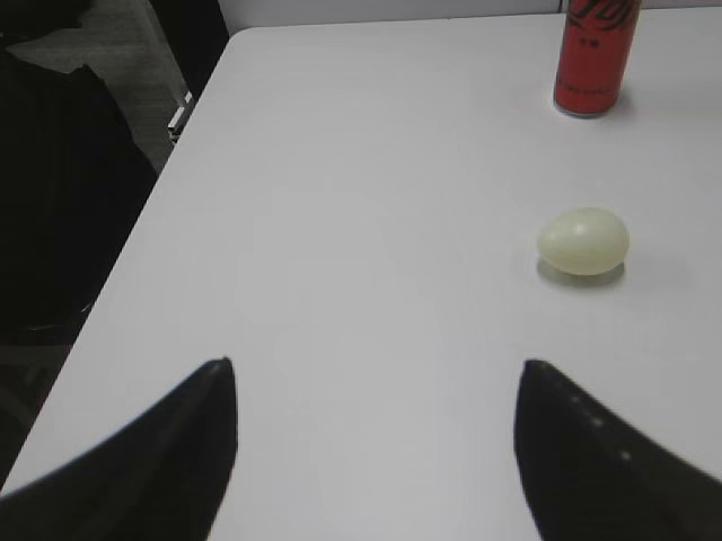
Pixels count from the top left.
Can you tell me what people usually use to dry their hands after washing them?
A towel
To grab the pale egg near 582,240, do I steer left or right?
right
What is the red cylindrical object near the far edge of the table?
A drink can
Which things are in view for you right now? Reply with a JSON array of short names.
["white table", "pale egg-shaped object", "red can", "black gripper fingers", "dark fabric-like item beside the table"]
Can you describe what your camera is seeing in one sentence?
A mostly bare white table holds a pale egg-shaped object and a red can near its far edge, with two dark gripper fingers in the foreground.
